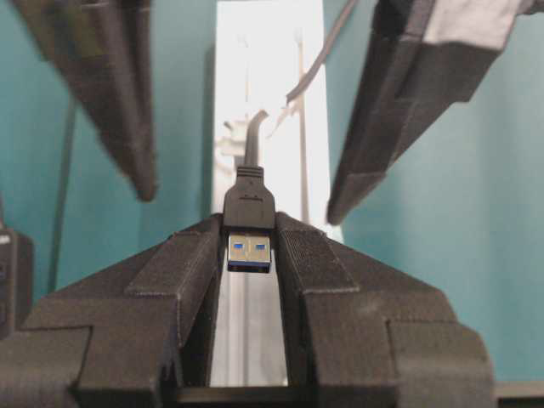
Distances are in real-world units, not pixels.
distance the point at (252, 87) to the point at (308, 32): 4.8 centimeters
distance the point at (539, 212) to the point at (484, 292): 5.5 centimeters
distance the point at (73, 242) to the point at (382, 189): 17.4 centimeters
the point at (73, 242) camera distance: 30.1 centimeters
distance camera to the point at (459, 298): 28.0 centimeters
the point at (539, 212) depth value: 29.1 centimeters
